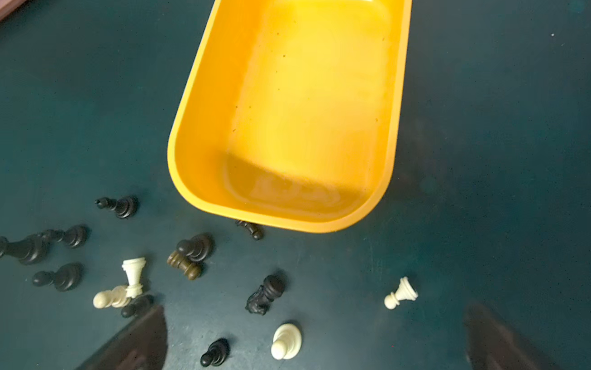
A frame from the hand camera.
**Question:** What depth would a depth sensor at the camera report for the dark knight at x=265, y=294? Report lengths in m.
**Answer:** About 0.251 m from the camera.

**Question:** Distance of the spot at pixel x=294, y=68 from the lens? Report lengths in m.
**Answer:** Roughly 0.302 m.

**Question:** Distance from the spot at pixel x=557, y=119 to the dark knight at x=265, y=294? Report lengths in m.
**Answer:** 0.285 m

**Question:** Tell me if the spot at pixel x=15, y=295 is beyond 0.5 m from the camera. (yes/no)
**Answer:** No.

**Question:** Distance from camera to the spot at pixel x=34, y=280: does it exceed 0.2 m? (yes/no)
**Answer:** Yes.

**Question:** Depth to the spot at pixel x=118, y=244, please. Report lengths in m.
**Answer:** 0.297 m, roughly.

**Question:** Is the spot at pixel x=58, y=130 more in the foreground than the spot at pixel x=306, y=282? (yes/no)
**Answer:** No.

